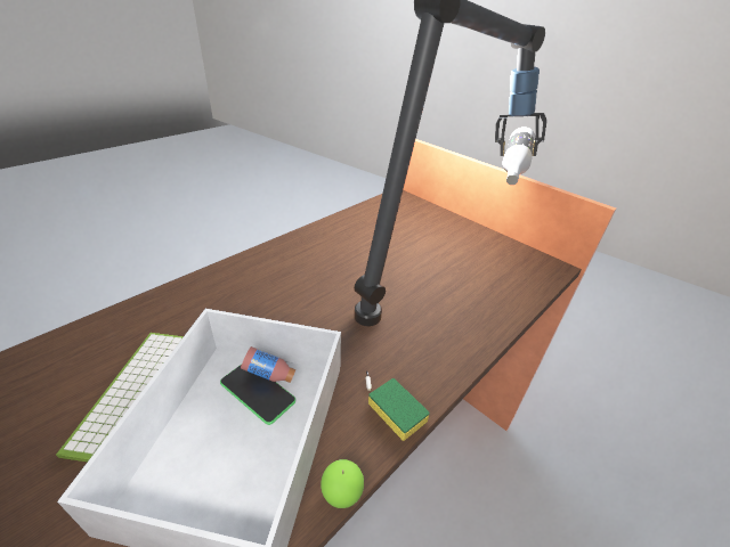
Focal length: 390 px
How much distance lies between the bottle at (x=267, y=366) and the surface at (x=406, y=481), point to point? Give it in centimetres.
Answer:
109.2
Depth estimate for the bottle at (x=267, y=366), please. Give it in centimetres.
Answer:
81.4
Is the surface at (x=491, y=222) nearer to the camera than the surface at (x=54, y=466), or the other way round?
Answer:
surface at (x=54, y=466)
The phone at (x=258, y=394) is how far from the camera? Give it in centimetres.
Answer:
81.0
